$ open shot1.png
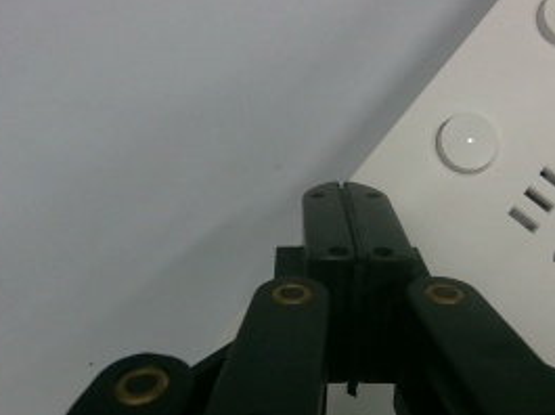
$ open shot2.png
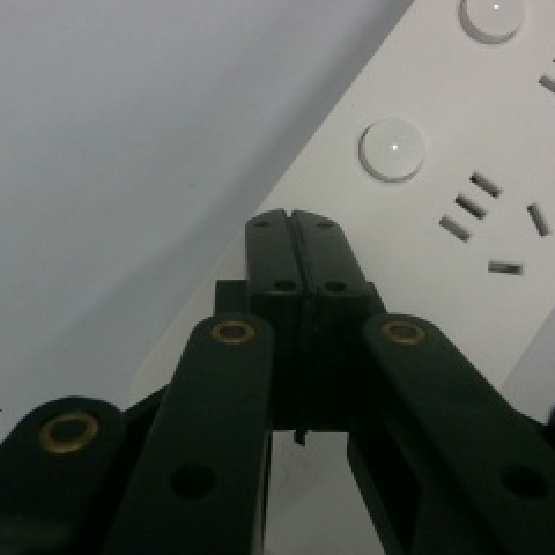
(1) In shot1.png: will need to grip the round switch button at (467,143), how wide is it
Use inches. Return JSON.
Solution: {"result_in": 0.6}
